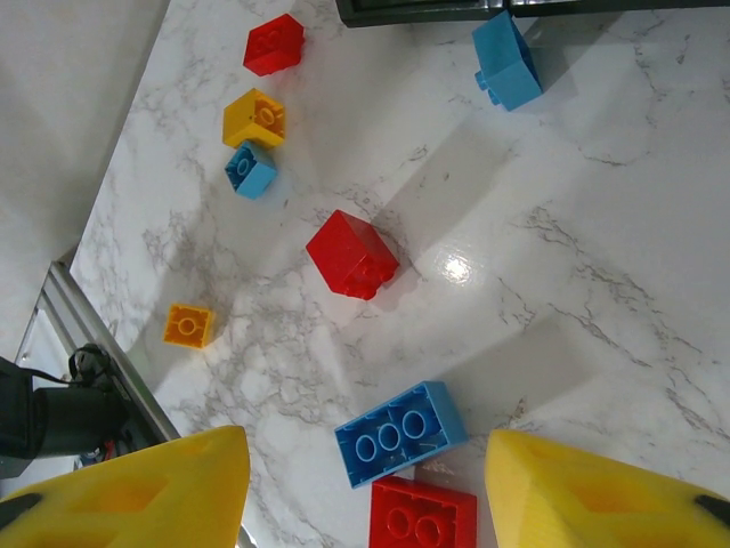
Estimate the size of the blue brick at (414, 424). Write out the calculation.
Physical size ≈ 6.6 cm
Opposite edges: (342, 457), (455, 406)
Size in the image = √((455 - 342)² + (457 - 406)²) = 124 px
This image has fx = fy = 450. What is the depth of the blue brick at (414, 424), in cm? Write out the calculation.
Distance from the camera = focal length · physical size / size in the image = 450 · 6.6 / 124 = 24.0 cm
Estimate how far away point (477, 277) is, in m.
0.23
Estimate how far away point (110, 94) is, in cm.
59.9
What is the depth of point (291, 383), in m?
0.30
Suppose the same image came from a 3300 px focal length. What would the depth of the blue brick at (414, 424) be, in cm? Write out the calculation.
Distance from the camera = focal length · physical size / size in the image = 3300 · 6.6 / 124 = 175.6 cm
